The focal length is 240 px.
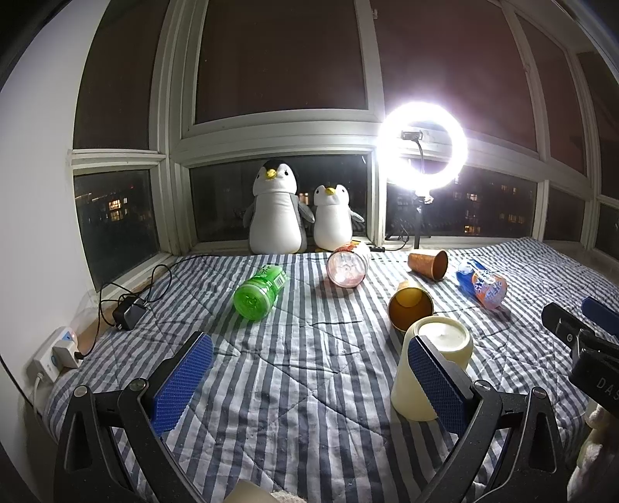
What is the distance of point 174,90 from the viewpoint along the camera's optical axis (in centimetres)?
58.4

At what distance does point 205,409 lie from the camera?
0.217m

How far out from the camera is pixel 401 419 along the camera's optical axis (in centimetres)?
19.9

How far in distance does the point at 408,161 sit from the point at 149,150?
0.864 metres

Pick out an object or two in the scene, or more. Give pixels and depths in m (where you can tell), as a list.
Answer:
- cream cup (445, 348)
- striped bedspread (294, 372): 0.281 m

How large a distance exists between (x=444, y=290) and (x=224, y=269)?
1.793ft

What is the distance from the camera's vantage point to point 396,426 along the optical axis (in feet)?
0.627

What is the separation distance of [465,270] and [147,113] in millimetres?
1070

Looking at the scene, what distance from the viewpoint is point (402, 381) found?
0.203 m

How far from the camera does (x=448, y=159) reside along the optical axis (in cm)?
66.8

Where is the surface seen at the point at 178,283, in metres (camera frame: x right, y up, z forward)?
(-0.337, -0.050, 0.540)

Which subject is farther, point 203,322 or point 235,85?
point 235,85

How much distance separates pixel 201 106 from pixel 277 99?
279 millimetres

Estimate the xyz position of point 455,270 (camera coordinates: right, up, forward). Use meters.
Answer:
(0.387, -0.017, 0.551)

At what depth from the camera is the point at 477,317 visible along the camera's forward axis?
1.157ft

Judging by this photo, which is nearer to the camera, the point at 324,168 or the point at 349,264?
the point at 349,264

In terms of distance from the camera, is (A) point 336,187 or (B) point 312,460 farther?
(A) point 336,187

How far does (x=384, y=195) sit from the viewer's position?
0.748 m
